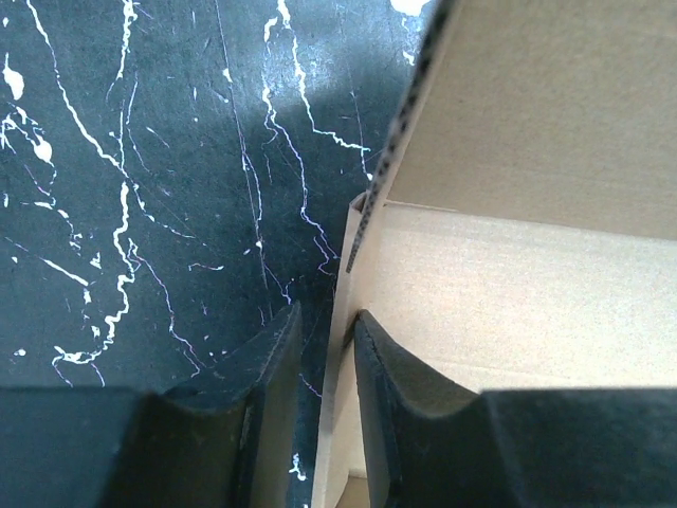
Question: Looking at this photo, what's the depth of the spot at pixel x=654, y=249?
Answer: About 15.7cm

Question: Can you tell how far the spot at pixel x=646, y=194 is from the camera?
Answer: About 15.1cm

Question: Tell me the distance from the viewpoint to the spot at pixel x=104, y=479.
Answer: About 3.1cm

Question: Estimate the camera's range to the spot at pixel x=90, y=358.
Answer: About 16.7cm

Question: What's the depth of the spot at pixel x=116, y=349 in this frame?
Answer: About 16.6cm

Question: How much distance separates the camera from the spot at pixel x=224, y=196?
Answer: About 14.9cm

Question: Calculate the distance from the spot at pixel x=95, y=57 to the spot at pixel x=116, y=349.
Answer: About 10.8cm

